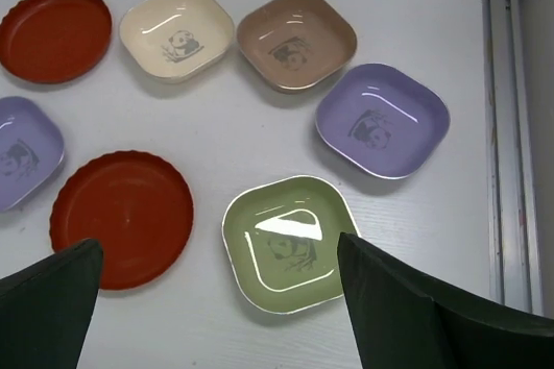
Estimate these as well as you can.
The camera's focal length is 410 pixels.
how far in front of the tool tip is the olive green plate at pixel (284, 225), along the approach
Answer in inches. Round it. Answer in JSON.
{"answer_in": 8}

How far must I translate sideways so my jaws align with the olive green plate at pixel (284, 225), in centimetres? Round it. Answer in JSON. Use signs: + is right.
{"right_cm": 7}

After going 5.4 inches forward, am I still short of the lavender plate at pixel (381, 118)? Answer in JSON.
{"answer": true}

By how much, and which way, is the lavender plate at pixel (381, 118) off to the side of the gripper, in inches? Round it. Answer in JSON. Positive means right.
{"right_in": 8}

